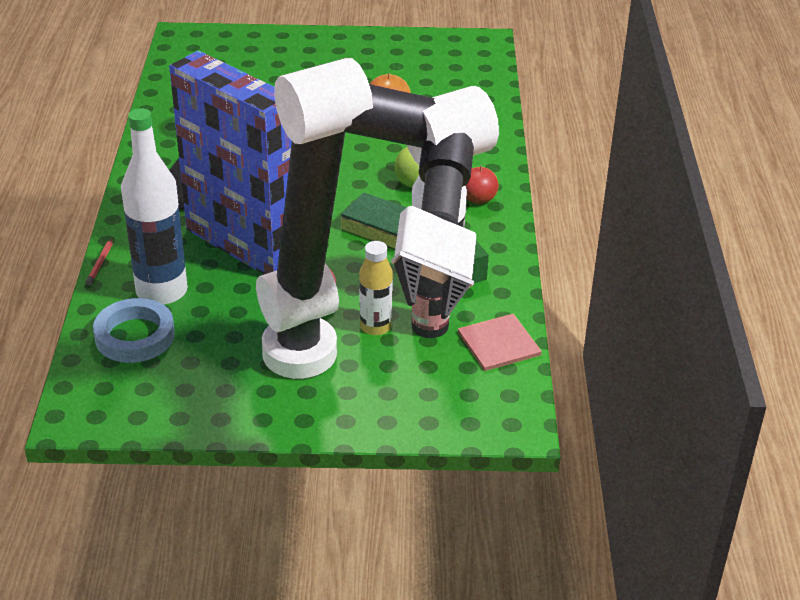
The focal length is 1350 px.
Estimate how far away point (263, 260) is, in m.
2.010
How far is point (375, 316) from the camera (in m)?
1.904
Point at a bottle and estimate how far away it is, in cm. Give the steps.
Location: (375, 290)
Edges: (360, 288), (391, 288)
Apparent size = 391 - 360 = 31 px
Physical size ≈ 4.3 cm
Distance = focal length * physical size / apparent size = 1350 * 4.3 / 31 = 187.3 cm
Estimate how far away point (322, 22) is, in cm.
444.0
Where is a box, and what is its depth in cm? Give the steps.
Location: (230, 158)
Edges: (226, 64), (247, 264)
Apparent size = sqrt((247 - 226)^2 + (264 - 64)^2) = 201 px
Physical size ≈ 30.7 cm
Distance = focal length * physical size / apparent size = 1350 * 30.7 / 201 = 206.2 cm
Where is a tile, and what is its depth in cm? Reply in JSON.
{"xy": [499, 342], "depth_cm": 190.7}
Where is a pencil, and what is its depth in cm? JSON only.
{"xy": [99, 262], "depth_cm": 203.1}
